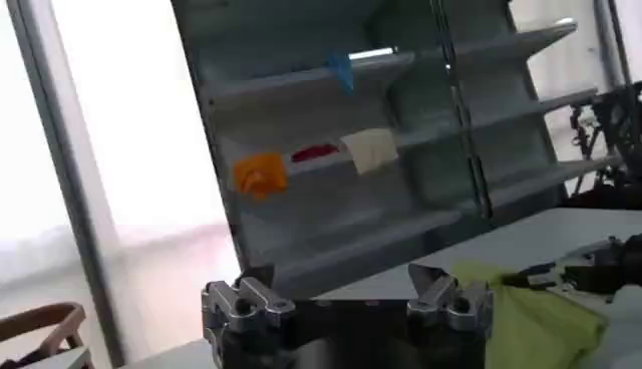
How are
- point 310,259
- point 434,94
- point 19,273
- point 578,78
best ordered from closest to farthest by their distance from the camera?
point 310,259
point 434,94
point 19,273
point 578,78

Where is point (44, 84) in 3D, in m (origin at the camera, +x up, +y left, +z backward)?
(0.489, 1.306, -1.547)

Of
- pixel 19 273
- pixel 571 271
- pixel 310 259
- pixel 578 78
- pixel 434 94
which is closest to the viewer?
pixel 571 271

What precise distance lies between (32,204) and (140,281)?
1.986ft

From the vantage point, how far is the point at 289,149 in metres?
1.616

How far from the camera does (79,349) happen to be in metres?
0.724

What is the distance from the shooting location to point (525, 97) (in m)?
1.964

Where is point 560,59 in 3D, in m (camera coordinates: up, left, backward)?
(0.848, -1.566, -2.158)

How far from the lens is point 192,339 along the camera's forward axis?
165.4 cm

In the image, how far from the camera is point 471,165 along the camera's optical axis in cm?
129.8

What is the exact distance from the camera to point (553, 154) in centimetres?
197.1

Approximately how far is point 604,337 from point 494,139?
1.695 metres

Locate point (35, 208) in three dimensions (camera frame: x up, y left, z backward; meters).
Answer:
(-0.091, 1.340, -1.535)

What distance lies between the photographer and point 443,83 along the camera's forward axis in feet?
4.319

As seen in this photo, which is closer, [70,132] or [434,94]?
[434,94]

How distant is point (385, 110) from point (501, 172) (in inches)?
29.68

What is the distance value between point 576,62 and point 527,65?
50.8 centimetres

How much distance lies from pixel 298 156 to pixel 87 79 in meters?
1.130

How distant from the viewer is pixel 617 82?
1753 mm

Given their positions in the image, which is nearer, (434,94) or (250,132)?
(434,94)

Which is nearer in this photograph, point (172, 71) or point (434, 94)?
point (434, 94)

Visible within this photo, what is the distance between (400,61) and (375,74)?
4.59 inches

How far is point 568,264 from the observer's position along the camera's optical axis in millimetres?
396
